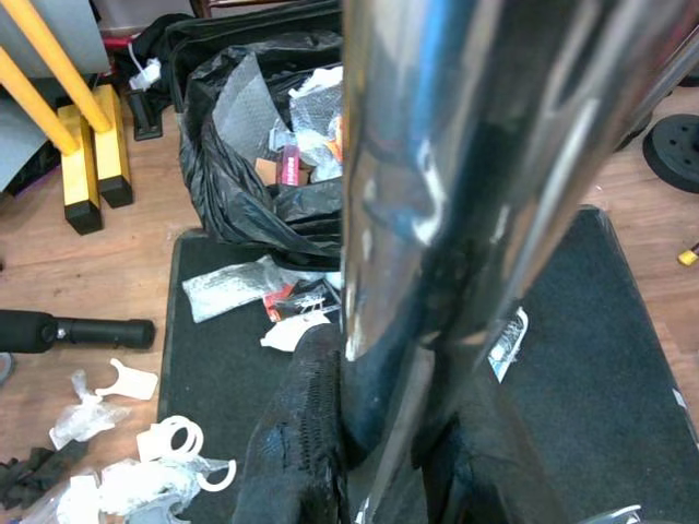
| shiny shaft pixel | (x=459, y=195) |
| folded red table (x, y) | Not in view. |
